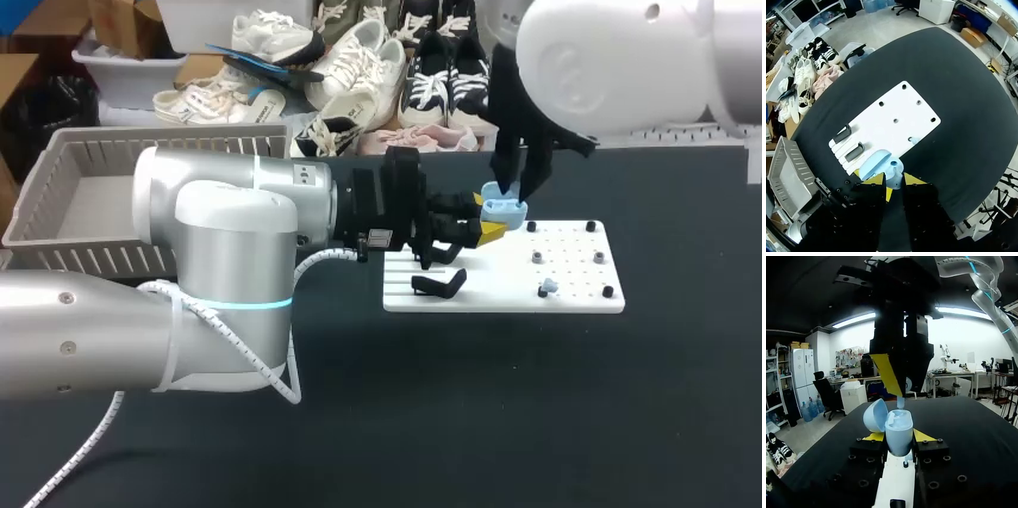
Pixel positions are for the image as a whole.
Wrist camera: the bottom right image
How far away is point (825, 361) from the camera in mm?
3312

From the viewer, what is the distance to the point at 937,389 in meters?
2.70

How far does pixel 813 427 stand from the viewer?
1.77m

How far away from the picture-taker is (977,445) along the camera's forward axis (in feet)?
0.62

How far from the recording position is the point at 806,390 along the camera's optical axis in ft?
8.11

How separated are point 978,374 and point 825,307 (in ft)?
16.10

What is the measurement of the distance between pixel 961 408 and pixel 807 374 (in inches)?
139.87

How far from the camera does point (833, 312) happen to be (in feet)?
8.95

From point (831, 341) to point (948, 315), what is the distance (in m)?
4.03

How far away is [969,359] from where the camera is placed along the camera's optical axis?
90.53 inches

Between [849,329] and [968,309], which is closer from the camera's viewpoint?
[968,309]

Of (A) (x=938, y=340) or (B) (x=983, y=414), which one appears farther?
(A) (x=938, y=340)

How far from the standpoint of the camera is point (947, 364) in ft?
8.54

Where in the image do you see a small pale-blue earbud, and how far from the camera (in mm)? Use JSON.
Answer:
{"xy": [900, 401], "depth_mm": 106}

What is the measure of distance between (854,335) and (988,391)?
4.75 meters

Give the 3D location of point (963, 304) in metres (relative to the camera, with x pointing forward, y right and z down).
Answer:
(2.035, 1.894, -2.220)

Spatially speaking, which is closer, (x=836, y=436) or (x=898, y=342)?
(x=898, y=342)

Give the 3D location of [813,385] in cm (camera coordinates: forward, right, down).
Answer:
(277.6, -239.0, 8.1)
